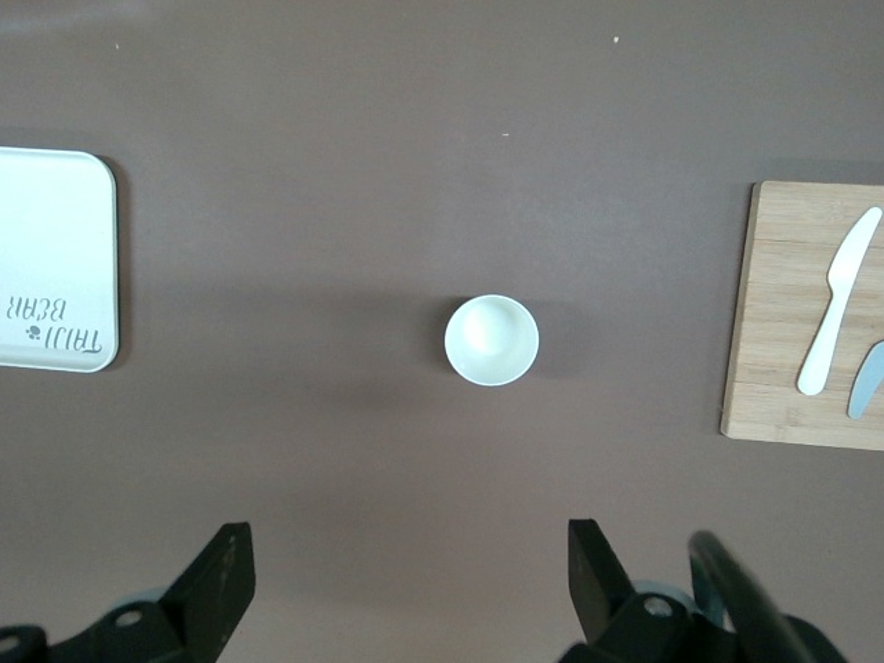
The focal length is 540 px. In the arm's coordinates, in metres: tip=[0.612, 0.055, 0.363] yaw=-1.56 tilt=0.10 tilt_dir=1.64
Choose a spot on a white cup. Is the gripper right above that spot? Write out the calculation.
White cup: at (492, 339)
Spot straight below the gripper: (462, 360)
Offset right in the image ≈ 0.026 m
Offset up in the image ≈ 0.011 m
Image right, in the arm's axes = (cos(yaw), sin(yaw)) = (cos(-1.56), sin(-1.56)) = (0.011, -1.000)
Image up, in the arm's axes = (-sin(yaw), cos(yaw)) = (1.000, 0.011)
Move = offset right * image right + offset up * image up = 0.026 * (0.011, -1.000) + 0.011 * (1.000, 0.011) = (0.011, -0.026) m
New position = tip + move = (0.612, 0.055) + (0.011, -0.026) = (0.623, 0.029) m
Distance to move = sqrt(0.011^2 + (-0.026)^2) = 0.028 m
Lined up (within 0.02 m)? 0.028 >= 0.02, so no
